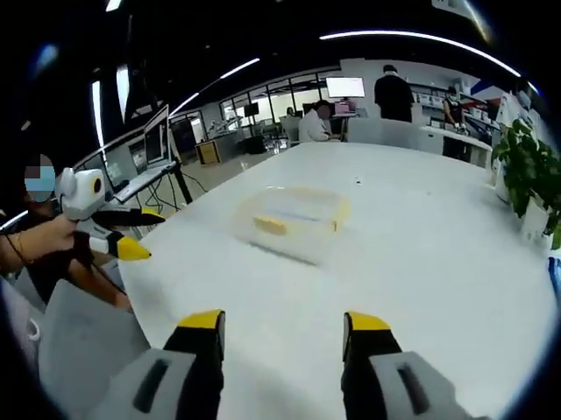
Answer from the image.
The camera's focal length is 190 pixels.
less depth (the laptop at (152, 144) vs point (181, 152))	The laptop at (152, 144)
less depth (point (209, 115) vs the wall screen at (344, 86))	The wall screen at (344, 86)
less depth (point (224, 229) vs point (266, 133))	Point (224, 229)
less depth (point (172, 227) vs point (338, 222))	Point (338, 222)
